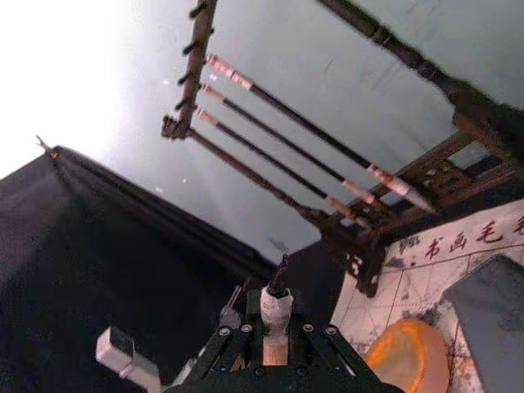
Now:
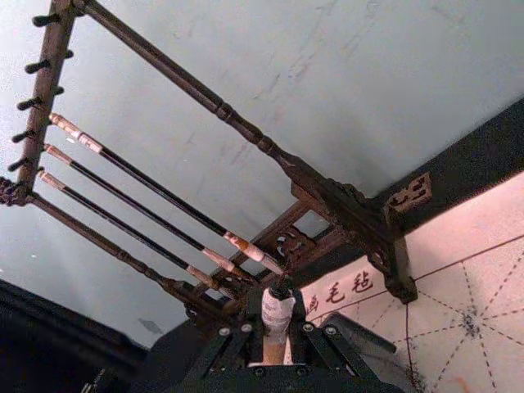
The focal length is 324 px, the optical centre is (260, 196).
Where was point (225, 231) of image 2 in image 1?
[369, 164]
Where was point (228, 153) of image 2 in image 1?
[369, 79]
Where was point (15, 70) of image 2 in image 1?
[166, 14]
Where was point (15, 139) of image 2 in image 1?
[179, 82]
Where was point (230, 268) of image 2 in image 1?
[370, 200]
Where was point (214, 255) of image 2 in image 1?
[354, 187]
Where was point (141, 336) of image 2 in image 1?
[269, 253]
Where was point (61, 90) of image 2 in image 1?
[212, 31]
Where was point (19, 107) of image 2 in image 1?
[183, 52]
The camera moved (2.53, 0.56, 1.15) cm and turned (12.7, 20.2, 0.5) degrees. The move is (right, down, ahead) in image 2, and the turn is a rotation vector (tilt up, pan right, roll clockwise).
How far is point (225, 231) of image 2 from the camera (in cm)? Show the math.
Same point in image 1: (369, 164)
Lens distortion: small
Without the rotation = (369, 164) rotated by (-12.7, -20.2, -0.5) degrees = (251, 236)
Parallax in x = 251 - 225 = 26 px
Pixels from centre = 251 - 260 = -9 px
Depth = (focal length · move right - pixels from centre · move ahead) / parallax = (324 · 2.53 - (-9) · 1.15) / 26 = (819.72 - (-10.35)) / 26 = 830.07 / 26 = 31.9 cm
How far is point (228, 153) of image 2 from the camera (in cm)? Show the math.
Same point in image 1: (369, 79)
Lens distortion: small
Without the rotation = (369, 79) rotated by (-12.7, -20.2, -0.5) degrees = (248, 159)
Parallax in x = 248 - 228 = 20 px
Pixels from centre = 248 - 260 = -12 px
Depth = (focal length · move right - pixels from centre · move ahead) / parallax = (324 · 2.53 - (-12) · 1.15) / 20 = (819.72 - (-13.8)) / 20 = 833.52 / 20 = 41.7 cm
